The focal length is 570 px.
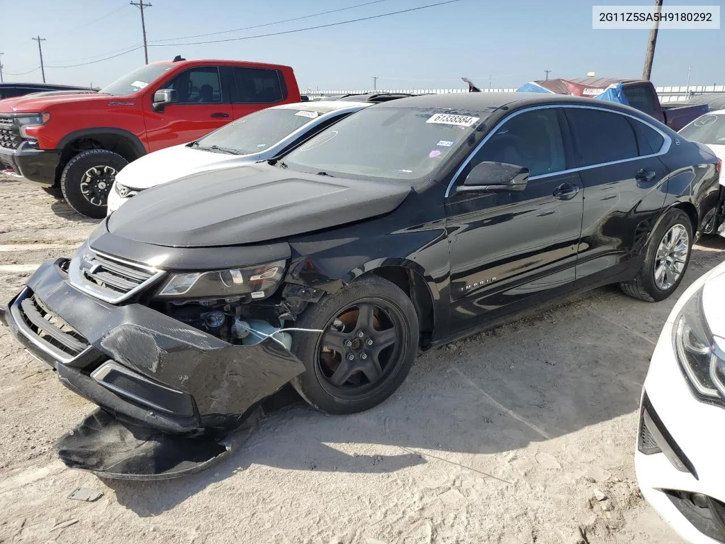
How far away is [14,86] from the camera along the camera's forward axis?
44.9 ft

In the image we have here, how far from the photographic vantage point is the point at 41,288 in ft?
10.00

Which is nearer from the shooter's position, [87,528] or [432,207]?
[87,528]

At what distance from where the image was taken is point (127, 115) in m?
7.64

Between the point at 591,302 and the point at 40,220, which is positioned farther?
the point at 40,220

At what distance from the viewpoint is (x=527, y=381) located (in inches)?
140

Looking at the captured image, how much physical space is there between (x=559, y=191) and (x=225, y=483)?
2.66 meters

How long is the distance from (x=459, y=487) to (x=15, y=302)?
2578 mm

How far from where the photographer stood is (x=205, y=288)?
8.40ft

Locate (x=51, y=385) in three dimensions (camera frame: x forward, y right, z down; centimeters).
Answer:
(331, -180, 65)

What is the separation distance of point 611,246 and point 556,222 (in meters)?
0.76

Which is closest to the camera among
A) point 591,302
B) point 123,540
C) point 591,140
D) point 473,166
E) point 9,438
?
point 123,540

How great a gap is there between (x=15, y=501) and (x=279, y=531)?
115cm

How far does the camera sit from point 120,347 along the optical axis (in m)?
2.43

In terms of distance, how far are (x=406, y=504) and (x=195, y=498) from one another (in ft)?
3.01

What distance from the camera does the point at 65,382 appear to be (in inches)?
99.7

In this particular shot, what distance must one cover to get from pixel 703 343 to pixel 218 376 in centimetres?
194

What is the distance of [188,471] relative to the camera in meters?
2.49

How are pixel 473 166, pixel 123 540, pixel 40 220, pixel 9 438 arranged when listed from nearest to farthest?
pixel 123 540
pixel 9 438
pixel 473 166
pixel 40 220

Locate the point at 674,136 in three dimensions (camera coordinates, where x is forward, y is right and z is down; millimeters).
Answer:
(4789, 2613, -1132)

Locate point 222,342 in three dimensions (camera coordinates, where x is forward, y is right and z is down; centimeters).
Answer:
(247, -60, 31)

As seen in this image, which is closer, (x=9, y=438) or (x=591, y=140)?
(x=9, y=438)

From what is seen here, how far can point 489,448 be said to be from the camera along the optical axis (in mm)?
2883
